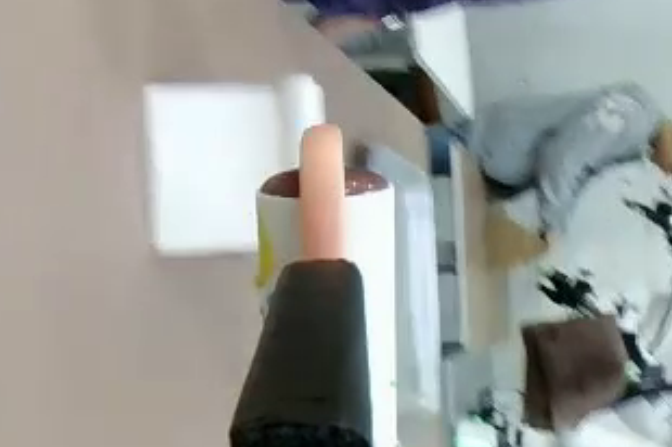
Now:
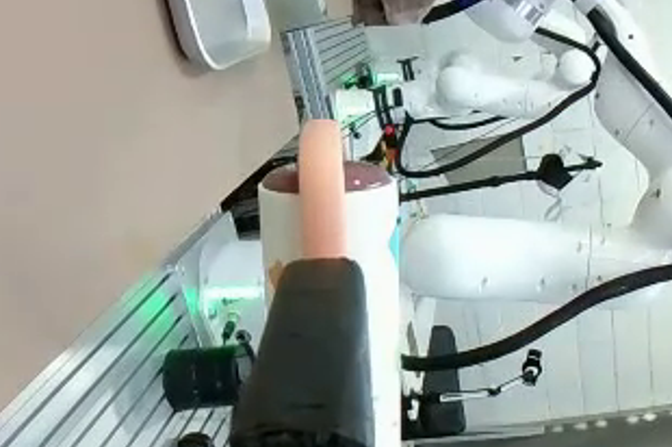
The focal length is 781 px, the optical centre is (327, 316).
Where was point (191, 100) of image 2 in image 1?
out of view
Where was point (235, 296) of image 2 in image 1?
out of view
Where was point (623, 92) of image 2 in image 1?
out of view
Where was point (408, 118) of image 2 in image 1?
out of view
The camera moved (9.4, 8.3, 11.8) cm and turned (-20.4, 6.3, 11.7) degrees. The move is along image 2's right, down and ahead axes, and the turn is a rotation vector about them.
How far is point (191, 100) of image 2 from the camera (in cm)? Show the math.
Match in image 1: out of view, so can't triangulate
Depth by eye: about 79.0 cm
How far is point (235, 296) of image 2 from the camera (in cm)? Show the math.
Match in image 1: out of view, so can't triangulate
Depth by eye: about 107.0 cm
